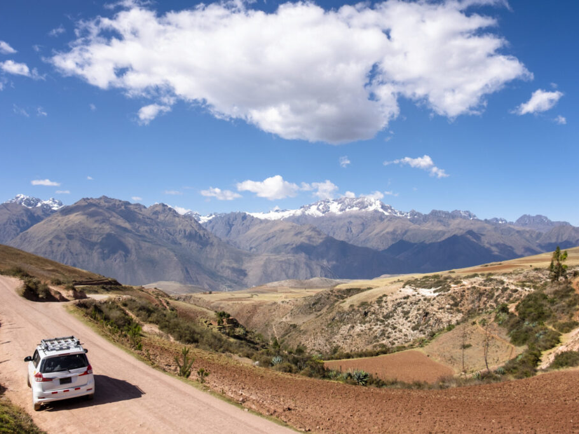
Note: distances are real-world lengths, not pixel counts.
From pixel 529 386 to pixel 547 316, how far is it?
18645 mm

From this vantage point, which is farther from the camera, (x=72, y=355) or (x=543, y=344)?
(x=543, y=344)

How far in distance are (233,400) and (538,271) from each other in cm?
6302

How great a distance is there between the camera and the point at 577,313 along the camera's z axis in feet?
94.3

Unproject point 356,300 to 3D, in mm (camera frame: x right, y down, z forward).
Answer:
(13692, 17055, 66980)

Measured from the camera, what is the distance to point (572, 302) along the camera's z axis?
30464 mm

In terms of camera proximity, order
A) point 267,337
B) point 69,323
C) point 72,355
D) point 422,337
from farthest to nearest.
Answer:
point 267,337 > point 422,337 > point 69,323 > point 72,355

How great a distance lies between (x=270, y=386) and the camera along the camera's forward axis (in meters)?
17.3

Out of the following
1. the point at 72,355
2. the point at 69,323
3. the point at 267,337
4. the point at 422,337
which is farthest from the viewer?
the point at 267,337

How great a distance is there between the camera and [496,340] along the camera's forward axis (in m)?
34.1

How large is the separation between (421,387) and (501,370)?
7.29m

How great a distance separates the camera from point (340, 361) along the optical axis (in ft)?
131

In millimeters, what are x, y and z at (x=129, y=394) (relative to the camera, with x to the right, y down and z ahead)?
(-6317, 7050, 13150)

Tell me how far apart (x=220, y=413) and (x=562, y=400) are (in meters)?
15.3

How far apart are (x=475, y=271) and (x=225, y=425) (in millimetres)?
78158

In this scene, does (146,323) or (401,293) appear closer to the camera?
(146,323)

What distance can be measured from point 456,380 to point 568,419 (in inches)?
424

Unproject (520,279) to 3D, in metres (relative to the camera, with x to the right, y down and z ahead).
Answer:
(37.85, 10.33, 53.11)

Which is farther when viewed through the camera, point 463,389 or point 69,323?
point 69,323

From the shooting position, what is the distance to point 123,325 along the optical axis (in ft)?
87.6

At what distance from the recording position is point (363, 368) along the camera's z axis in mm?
34900

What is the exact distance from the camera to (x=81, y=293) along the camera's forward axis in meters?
39.2

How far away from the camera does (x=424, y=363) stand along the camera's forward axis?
3527cm
